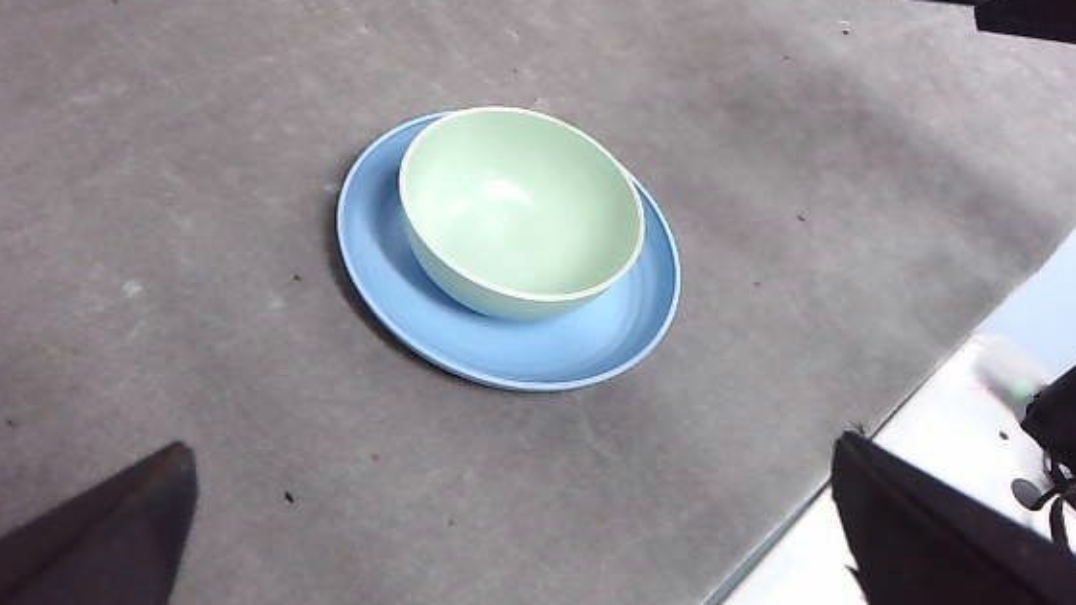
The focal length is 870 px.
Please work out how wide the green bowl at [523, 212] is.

13.2 centimetres

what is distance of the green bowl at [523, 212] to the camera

51.8 centimetres

